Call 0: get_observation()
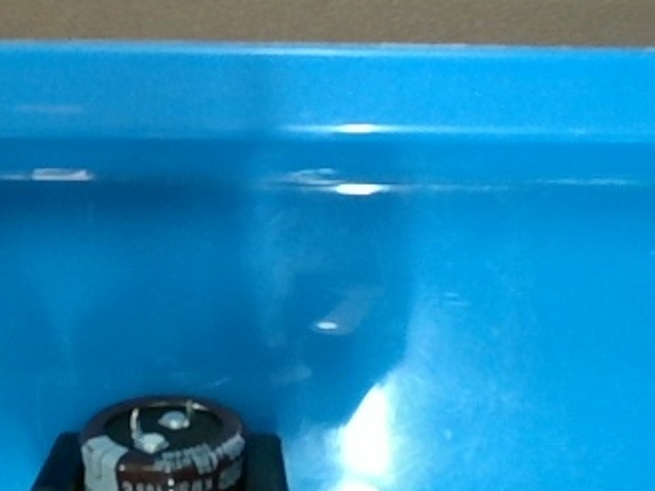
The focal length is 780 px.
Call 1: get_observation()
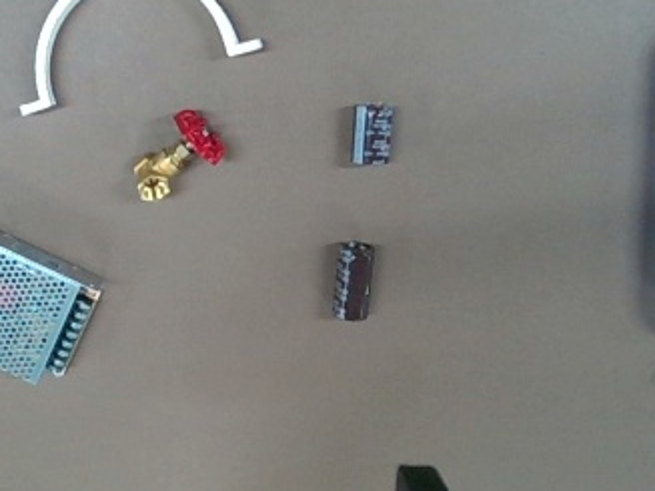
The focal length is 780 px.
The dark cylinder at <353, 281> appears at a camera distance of 64.7 centimeters.
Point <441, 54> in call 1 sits 64.2 centimeters from the camera.
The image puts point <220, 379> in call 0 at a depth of 15.5 centimeters.
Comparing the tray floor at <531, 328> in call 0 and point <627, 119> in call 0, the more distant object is the tray floor at <531, 328> in call 0.
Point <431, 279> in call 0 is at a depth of 15.7 centimeters.
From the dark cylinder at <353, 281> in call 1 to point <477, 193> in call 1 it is 12.9 centimeters.
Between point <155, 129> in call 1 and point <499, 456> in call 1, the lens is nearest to point <155, 129> in call 1.
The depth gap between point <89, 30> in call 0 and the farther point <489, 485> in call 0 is 2.9 centimeters.
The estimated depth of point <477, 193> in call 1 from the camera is 67.1 centimeters.
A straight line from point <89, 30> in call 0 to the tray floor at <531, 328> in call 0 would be 10.4 centimeters long.
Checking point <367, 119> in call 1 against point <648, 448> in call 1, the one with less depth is point <367, 119> in call 1.
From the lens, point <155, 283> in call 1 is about 65.7 centimeters away.
